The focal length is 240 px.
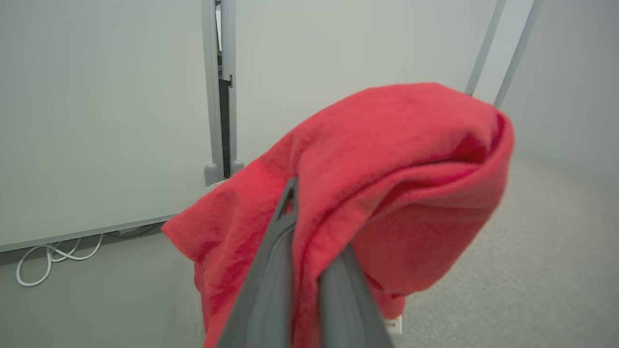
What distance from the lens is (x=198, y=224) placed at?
0.114 meters

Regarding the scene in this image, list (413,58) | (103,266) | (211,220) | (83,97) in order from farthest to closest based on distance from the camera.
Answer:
1. (413,58)
2. (103,266)
3. (83,97)
4. (211,220)

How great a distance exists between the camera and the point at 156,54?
20.87 inches

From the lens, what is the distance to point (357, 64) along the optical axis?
0.760 metres

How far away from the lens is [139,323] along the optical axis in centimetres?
51.8

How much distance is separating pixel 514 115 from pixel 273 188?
1.216 m

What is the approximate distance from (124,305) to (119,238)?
0.255 metres

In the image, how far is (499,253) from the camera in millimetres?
307

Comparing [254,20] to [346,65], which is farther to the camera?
[346,65]

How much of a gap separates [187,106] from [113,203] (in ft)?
1.120

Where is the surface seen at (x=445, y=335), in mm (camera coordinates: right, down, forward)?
(125, 147, 207)

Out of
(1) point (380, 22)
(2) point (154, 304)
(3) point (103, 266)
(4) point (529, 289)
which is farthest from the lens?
(1) point (380, 22)

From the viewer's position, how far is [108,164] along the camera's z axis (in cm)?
58.6

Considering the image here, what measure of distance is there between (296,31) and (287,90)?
15.8cm

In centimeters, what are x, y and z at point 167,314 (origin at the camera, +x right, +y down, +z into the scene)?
(-33.1, 33.4, 54.6)

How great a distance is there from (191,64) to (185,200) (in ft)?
1.301

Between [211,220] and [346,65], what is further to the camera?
[346,65]

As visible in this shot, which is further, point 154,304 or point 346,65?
point 346,65

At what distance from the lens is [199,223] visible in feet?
0.372

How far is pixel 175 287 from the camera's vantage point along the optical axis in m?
0.607

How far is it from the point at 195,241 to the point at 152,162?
63.9 cm

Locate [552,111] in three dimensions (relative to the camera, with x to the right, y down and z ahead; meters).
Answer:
(0.891, -0.226, 0.811)

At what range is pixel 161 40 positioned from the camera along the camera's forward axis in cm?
52.2
